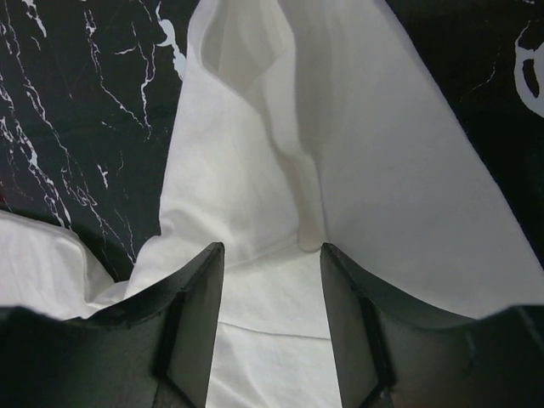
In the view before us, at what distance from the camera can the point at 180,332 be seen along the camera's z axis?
8.1cm

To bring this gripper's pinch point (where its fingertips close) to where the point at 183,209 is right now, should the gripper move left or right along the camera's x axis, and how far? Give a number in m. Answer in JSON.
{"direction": "left", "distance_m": 0.050}

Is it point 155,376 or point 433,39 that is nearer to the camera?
point 155,376

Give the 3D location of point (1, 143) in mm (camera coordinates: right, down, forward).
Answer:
(-221, -52, 265)

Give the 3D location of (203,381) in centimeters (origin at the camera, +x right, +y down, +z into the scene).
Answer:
(-2.3, 5.6, 10.7)

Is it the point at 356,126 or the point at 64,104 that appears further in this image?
the point at 64,104

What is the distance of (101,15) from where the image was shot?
16.9 centimetres

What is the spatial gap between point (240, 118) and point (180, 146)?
0.041 metres

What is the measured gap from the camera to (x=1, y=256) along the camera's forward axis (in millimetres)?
344

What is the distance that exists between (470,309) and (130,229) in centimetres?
19.9

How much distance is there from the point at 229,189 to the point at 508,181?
4.61 inches

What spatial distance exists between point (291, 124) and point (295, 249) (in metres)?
0.059

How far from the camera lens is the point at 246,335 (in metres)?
0.202

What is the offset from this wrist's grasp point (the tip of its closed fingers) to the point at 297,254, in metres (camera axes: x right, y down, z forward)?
(0.012, 0.004, 0.014)

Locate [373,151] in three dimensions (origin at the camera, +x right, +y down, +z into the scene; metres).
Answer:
(0.038, -0.022, 0.129)

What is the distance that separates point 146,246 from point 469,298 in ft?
0.589

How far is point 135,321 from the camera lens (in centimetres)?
6.4

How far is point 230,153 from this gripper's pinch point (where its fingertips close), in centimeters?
5.1

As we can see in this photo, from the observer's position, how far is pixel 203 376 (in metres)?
0.107

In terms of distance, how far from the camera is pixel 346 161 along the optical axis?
0.447 feet

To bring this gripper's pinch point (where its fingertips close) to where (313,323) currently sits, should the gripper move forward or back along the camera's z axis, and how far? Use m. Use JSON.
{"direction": "forward", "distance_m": 0.024}

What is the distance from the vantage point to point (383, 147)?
0.416ft

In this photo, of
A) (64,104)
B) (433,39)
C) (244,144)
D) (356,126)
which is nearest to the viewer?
(433,39)

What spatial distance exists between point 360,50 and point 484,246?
0.084 meters

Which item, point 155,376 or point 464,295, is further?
point 464,295

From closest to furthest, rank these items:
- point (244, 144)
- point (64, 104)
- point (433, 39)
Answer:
point (433, 39) → point (244, 144) → point (64, 104)

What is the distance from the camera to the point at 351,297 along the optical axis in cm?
9.1
